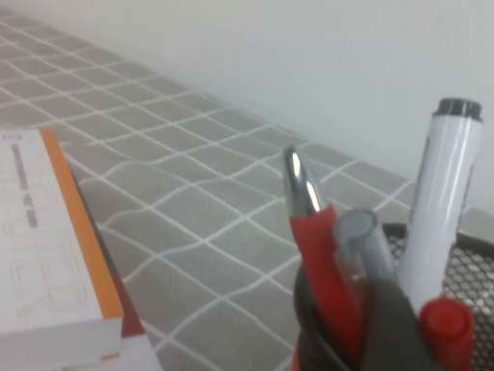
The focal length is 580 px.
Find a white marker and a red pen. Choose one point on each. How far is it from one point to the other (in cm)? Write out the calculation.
White marker: at (455, 131), depth ≈ 15.9 cm
Red pen: at (312, 213), depth ≈ 14.2 cm
Difference across the image ≈ 4.6 cm
Depth difference = 15.9 - 14.2 = 1.7 cm
Straight-line distance = √(difference across the image² + depth difference²) = √(4.6² + 1.7²) = 4.9 cm
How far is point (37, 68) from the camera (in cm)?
59.4
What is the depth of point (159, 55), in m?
0.644
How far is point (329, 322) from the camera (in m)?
0.141
